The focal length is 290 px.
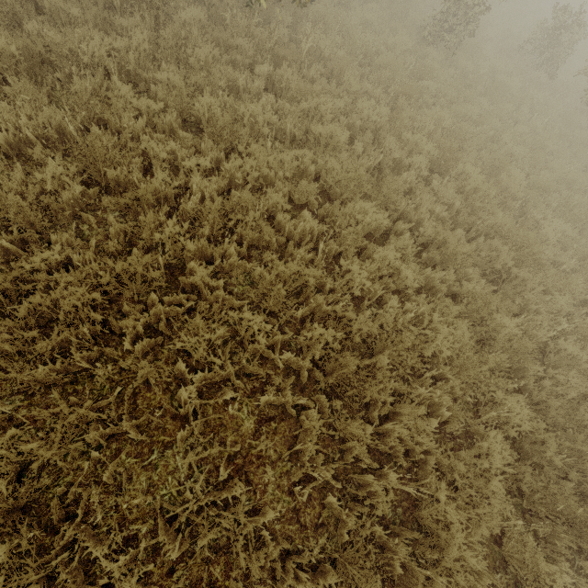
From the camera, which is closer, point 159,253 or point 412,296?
point 159,253

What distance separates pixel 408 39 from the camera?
343 inches

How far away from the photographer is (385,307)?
4125 mm

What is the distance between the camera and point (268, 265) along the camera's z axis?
4.17 m

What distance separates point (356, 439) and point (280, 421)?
0.87m

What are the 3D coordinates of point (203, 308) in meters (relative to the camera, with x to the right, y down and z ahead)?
(-1.06, 0.17, 3.44)

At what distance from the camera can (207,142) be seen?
448 cm

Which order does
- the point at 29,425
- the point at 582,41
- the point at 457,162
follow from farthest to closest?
the point at 582,41, the point at 457,162, the point at 29,425

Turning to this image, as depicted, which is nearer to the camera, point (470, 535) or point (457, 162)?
point (470, 535)

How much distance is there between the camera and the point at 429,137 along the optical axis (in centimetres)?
674

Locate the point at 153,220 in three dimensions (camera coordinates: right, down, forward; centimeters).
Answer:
(-174, -91, 366)

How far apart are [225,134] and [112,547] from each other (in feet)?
16.1

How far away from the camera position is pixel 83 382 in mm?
2869

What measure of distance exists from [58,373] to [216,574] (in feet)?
7.40

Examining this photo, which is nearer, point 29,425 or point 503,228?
point 29,425

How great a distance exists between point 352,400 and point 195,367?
1903 millimetres

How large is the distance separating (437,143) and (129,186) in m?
6.18

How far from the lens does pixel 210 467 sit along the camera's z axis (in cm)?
286

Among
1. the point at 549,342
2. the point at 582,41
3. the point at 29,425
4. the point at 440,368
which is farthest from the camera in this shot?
the point at 582,41

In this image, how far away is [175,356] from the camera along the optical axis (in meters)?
3.23

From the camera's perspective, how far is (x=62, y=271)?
286cm

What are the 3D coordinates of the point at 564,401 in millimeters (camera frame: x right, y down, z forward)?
(3721, 1472, 4043)

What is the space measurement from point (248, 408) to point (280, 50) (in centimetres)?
721
